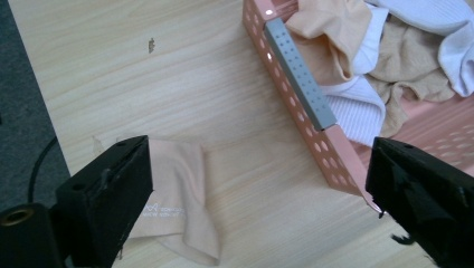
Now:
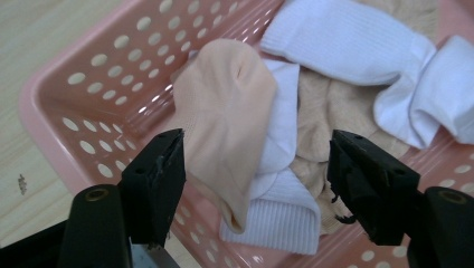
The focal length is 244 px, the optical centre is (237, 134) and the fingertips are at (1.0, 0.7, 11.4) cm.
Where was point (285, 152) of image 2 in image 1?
[369, 61]
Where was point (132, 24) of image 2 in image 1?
out of view
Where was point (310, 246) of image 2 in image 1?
[372, 138]
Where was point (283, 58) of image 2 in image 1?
[376, 5]
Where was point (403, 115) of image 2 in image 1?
[457, 64]
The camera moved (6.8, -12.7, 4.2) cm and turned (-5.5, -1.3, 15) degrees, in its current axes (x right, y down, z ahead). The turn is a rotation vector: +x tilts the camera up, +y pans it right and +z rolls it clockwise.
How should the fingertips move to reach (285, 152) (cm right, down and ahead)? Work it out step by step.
Match in image 1: (369, 61)
Lens distortion: small
Corrected for the turn = (369, 61) rotated by (5.5, 1.3, -15) degrees = (354, -1)
Disparity in y = -1 - 152 = -153 px
Pixels from centre = -1 - 134 = -135 px
Depth = (focal length · move down - pixels from centre · move ahead) / disparity = (244 · (-12.7) - (-135) · 4.2) / (-153) = (-3098.8 - (-567)) / (-153) = -2531.8 / (-153) = 16.5 cm
Right of the camera = (x - centre x) · depth / focal length = (285 - 237) · 16.5 / 244 = 3.2 cm
Down from the camera = (y - centre y) · depth / focal length = (152 - 134) · 16.5 / 244 = 1.2 cm
From the fingertips = (right, down, depth) - fingertips = (3.2, 1.2, 16.5) - (1.0, 0.7, 11.4) = (2.2, 0.5, 5.1) cm
If I closed now, would that point be between the fingertips? no
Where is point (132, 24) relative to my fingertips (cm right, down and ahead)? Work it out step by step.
Match in image 1: out of view, so can't triangulate
Estimated depth ≈ 12.3 cm
Right of the camera = (x - centre x) · depth / focal length = (132 - 237) · 12.3 / 244 = -5.3 cm
Down from the camera = (y - centre y) · depth / focal length = (24 - 134) · 12.3 / 244 = -5.5 cm
From the fingertips = (right, down, depth) - fingertips = (-5.3, -5.5, 12.3) - (1.0, 0.7, 11.4) = (-6.3, -6.2, 0.9) cm
If I closed now, would that point be between the fingertips? no
